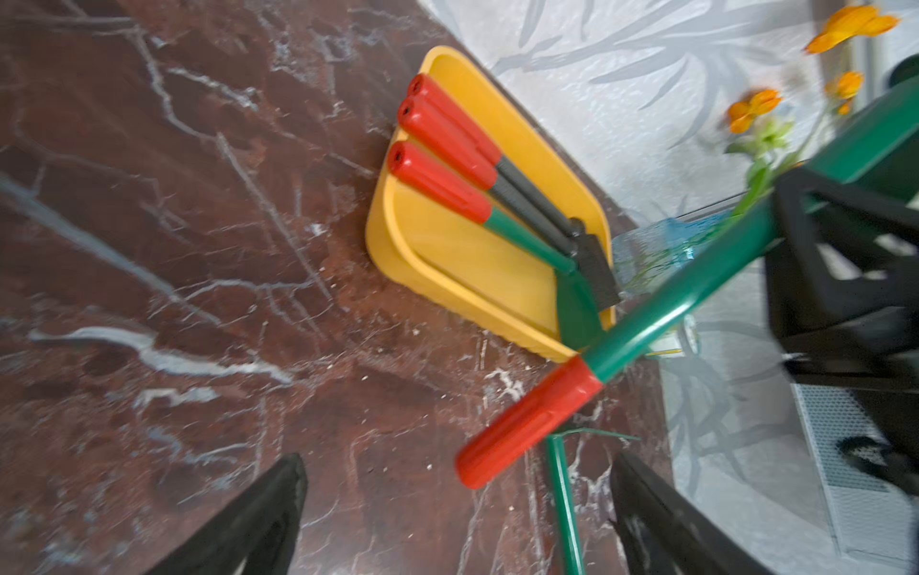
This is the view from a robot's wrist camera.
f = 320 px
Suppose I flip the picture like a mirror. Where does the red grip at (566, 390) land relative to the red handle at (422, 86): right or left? Left.
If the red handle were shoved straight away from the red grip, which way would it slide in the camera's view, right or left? Left.
